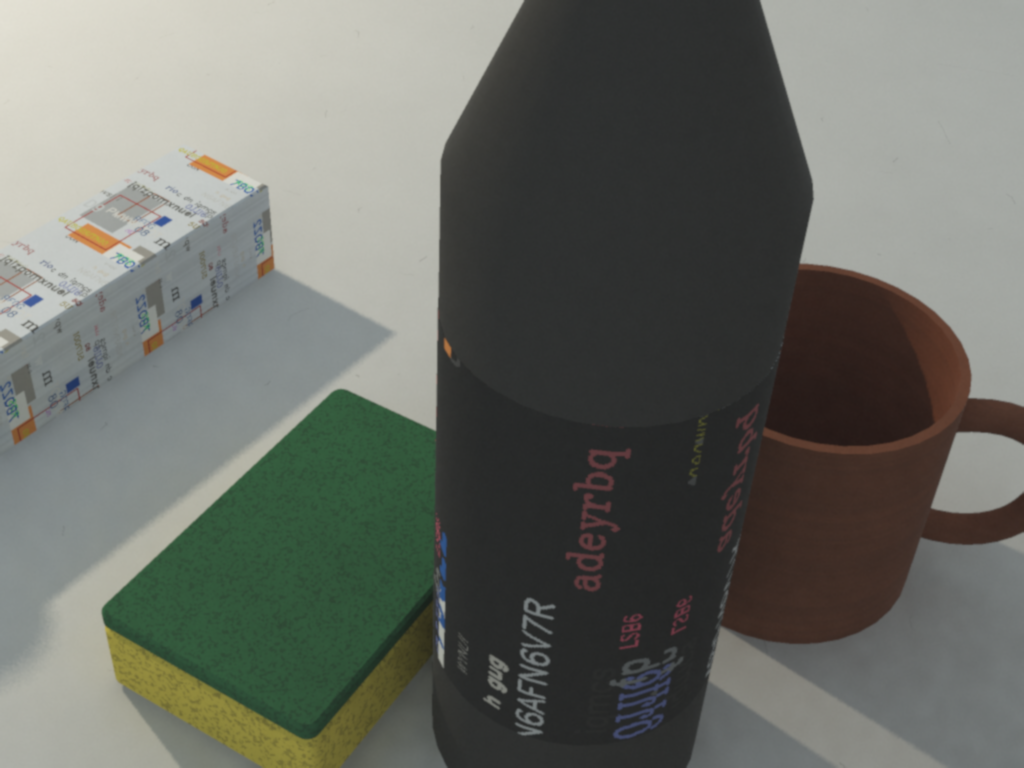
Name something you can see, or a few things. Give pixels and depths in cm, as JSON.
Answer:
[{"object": "sponge", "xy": [293, 592], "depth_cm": 41.4}]

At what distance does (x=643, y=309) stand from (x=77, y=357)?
0.283 metres

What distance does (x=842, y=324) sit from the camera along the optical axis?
466 millimetres

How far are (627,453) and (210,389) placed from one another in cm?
25.5

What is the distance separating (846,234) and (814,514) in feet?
0.744

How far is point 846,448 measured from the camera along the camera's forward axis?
396 mm

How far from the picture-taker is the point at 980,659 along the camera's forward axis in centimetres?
44.8

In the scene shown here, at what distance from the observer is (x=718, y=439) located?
1.015 feet

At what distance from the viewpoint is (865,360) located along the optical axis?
0.469 m

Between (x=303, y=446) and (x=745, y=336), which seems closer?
(x=745, y=336)

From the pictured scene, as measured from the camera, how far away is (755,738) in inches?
16.64

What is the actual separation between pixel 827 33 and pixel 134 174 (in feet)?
1.193

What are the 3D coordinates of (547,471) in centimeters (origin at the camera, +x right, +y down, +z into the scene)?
(0.7, 1.8, 30.9)

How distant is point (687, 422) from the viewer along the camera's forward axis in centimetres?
30.0

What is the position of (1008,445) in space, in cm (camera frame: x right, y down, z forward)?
(17.4, 2.2, 51.9)

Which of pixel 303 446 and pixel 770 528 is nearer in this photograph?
pixel 770 528

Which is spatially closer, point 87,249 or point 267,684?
point 267,684

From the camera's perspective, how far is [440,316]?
0.318m
